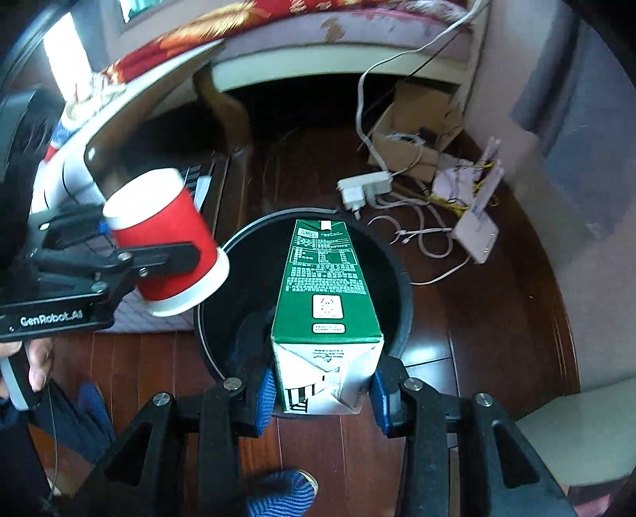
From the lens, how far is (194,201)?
21.74 inches

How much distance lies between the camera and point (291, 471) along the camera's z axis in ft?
1.125

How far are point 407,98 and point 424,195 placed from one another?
1.259 feet

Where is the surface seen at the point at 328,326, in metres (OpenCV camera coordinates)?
(0.003, 0.018, 0.082)

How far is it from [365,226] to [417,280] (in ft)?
0.947

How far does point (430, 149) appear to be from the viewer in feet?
1.820

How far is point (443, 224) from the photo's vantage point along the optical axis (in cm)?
56.8

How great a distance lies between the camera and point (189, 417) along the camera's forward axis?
0.062 meters

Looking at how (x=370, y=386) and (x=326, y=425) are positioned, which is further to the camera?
(x=326, y=425)

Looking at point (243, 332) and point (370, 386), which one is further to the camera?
point (243, 332)

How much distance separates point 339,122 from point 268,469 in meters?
1.098

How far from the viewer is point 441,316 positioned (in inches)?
18.68

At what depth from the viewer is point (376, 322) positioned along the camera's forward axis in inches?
3.33

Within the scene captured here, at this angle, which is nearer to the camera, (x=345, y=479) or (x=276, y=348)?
(x=276, y=348)

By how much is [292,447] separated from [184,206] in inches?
17.87

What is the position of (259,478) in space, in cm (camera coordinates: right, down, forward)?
(-12.0, 40.4, 34.8)

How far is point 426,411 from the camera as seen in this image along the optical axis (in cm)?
6.1
